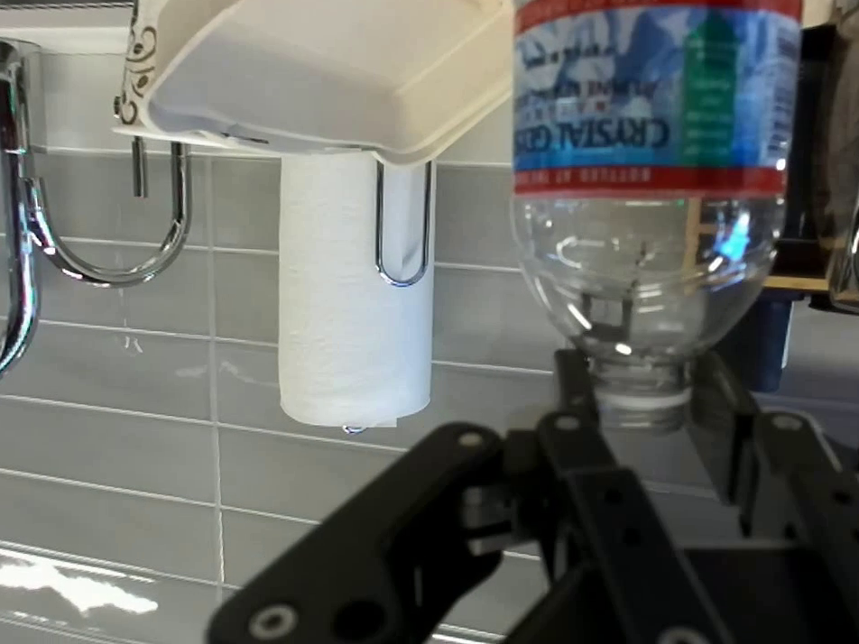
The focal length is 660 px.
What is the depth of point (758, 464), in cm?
11.8
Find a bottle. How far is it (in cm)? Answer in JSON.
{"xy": [654, 113], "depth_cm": 12.8}
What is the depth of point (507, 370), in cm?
67.0
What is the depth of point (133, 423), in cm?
79.7
